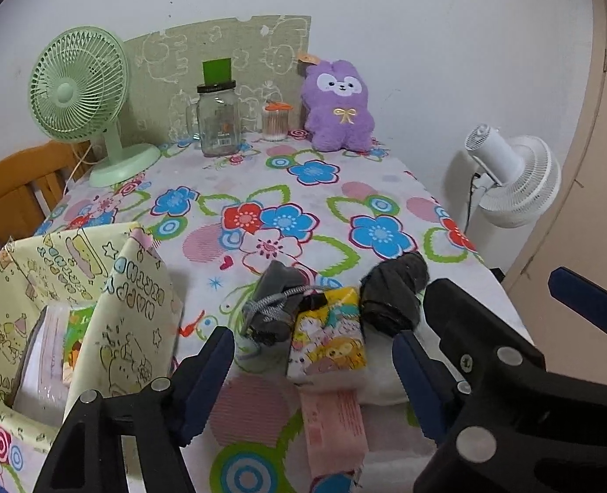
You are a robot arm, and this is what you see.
depth separation the pink pack at pixel column 335, row 427 to the cotton-swab tub at pixel column 276, row 122: 0.36 m
more distant of the purple plush at pixel column 337, row 105 / the colourful cartoon tissue pack at pixel column 329, row 339: the purple plush
farther object (the surface at column 449, row 147 | the surface at column 165, row 125): the surface at column 449, row 147
depth at the surface at column 300, row 66: 0.50 m
